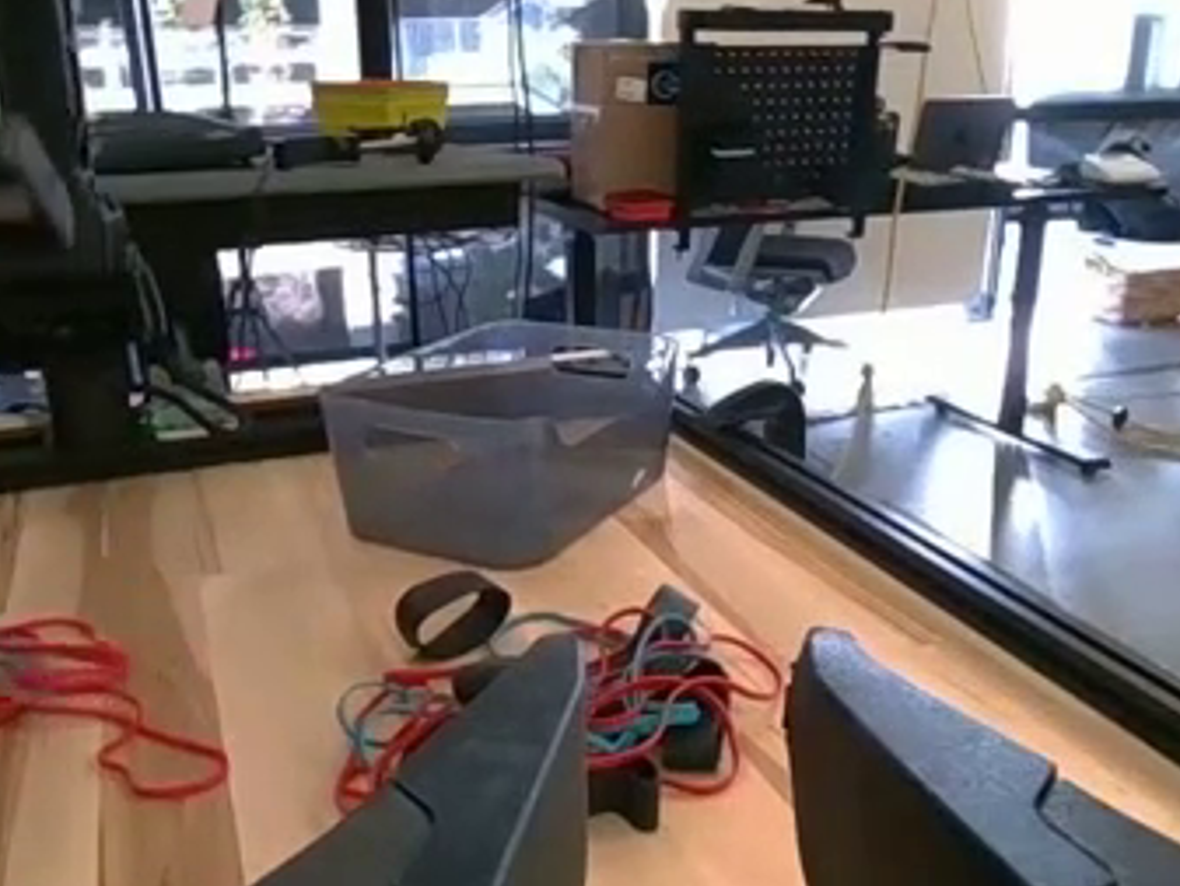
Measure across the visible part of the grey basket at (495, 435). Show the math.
Actual size ≈ 19.1 cm
Edge pixels: (330, 444), (663, 444)
Size in pixels = 663 - 330 = 333 px
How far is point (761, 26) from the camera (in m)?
2.343
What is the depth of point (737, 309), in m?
3.630
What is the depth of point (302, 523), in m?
0.633
